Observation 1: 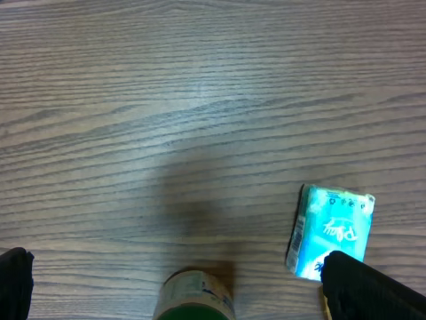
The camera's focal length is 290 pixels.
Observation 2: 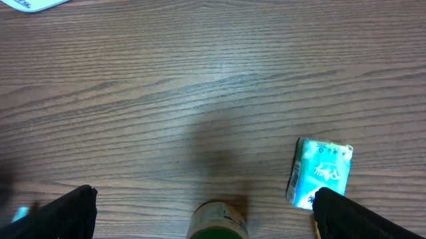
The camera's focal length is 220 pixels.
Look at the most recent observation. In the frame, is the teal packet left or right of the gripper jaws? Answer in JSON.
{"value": "right"}
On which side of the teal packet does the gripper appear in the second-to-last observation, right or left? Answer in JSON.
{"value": "left"}
